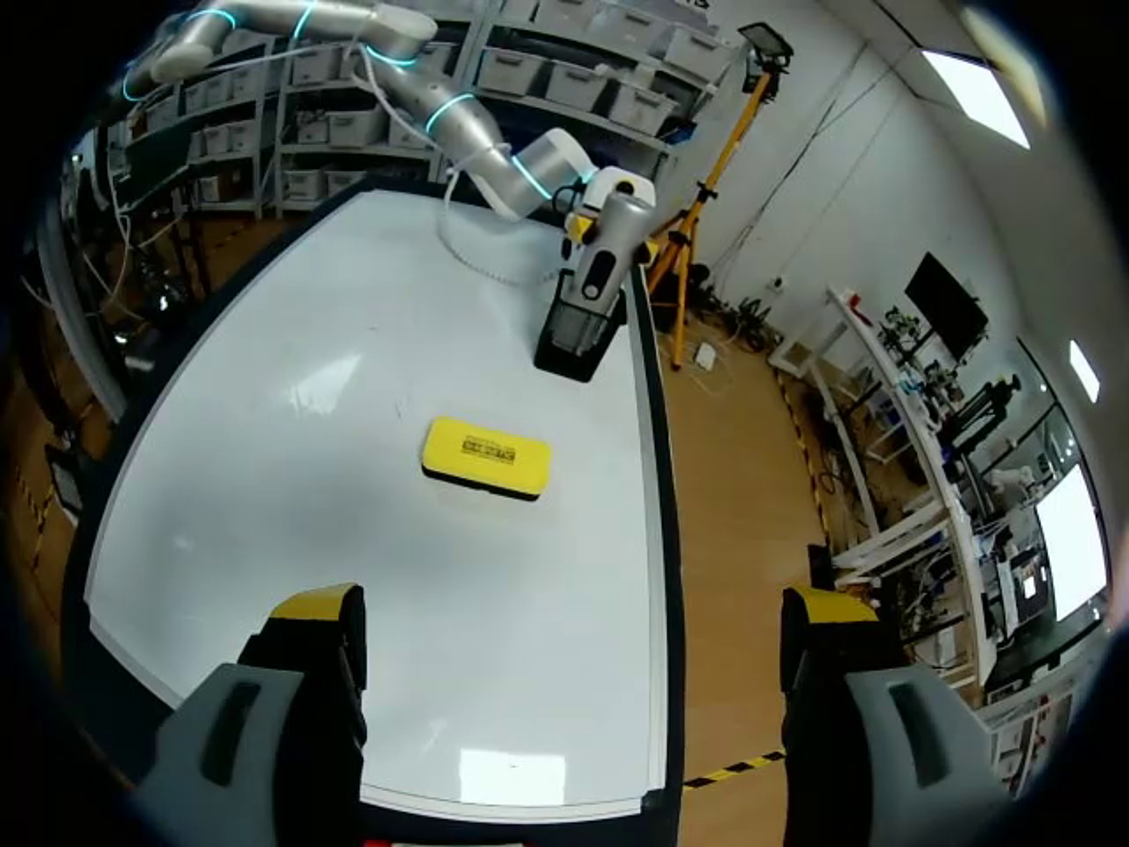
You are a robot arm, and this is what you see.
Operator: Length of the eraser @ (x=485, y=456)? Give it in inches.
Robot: About 4.4 inches.
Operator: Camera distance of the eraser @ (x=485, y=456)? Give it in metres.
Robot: About 0.309 metres.
